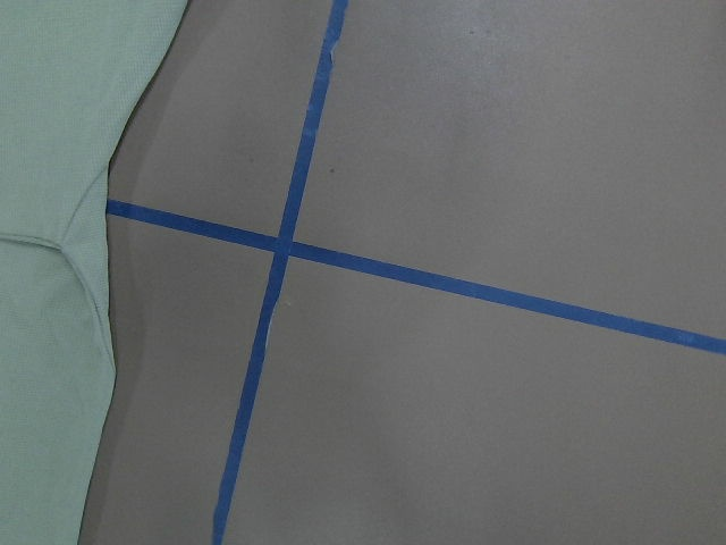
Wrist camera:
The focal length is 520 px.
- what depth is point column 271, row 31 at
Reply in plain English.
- 0.350 m or so.
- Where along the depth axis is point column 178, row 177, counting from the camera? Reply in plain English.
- 0.354 m, roughly.
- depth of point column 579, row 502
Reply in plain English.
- The camera is 0.361 m from point column 579, row 502.
